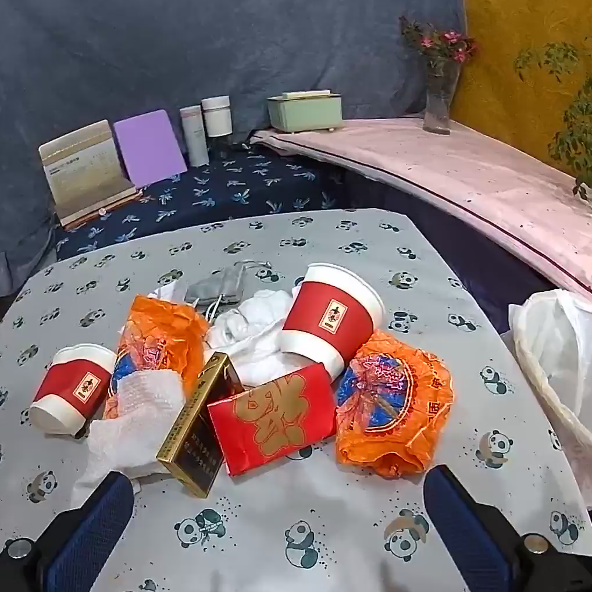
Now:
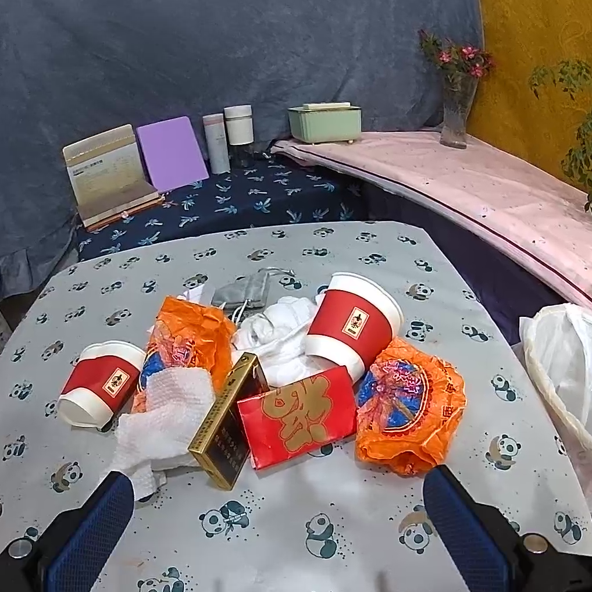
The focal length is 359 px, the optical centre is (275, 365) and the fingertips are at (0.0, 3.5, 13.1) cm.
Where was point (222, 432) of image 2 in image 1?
[192, 439]
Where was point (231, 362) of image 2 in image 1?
[203, 362]
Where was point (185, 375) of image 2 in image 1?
[156, 378]
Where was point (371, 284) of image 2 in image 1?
[349, 274]
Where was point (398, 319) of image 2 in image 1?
[379, 310]
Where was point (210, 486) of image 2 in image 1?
[185, 494]
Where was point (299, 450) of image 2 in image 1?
[275, 454]
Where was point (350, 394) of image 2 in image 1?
[329, 393]
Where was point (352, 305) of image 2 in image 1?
[329, 297]
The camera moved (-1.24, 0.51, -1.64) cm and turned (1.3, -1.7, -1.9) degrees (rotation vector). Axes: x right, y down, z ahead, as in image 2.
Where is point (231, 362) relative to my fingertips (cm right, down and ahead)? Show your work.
In image 1: (203, 362)
Lens distortion: small
With the camera's turn undone = (203, 362) rotated by (-1.3, 1.7, 1.9) degrees = (214, 368)
Shift in x = 214 - 231 = -17 px
Pixels from centre = 214 - 275 = -61 px
Depth = (focal length * move right - pixels from centre * move ahead) / shift = (359 * (-1.24) - (-61) * (-1.64)) / (-17) = (-445.16 - 100.04) / (-17) = -545.2 / (-17) = 32.1 cm
Right of the camera = (x - centre x) * depth / focal length = (231 - 275) * 32.1 / 359 = -3.9 cm
Down from the camera = (y - centre y) * depth / focal length = (362 - 365) * 32.1 / 359 = -0.3 cm
From the fingertips = (right, down, depth) - fingertips = (-3.9, -0.3, 32.1) - (0.0, 3.5, 13.1) = (-3.9, -3.8, 19.0) cm
Between the fingers? no
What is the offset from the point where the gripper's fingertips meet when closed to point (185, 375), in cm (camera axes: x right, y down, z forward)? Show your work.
In image 1: (156, 378)
Lens distortion: too large to triangulate
Depth by eye: about 28.2 cm
Right of the camera = (x - centre x) * depth / focal length = (185 - 275) * 28.2 / 359 = -7.1 cm
Down from the camera = (y - centre y) * depth / focal length = (375 - 365) * 28.2 / 359 = 0.8 cm
From the fingertips = (right, down, depth) - fingertips = (-7.1, 0.8, 28.2) - (0.0, 3.5, 13.1) = (-7.1, -2.7, 15.1) cm
Between the fingers? no
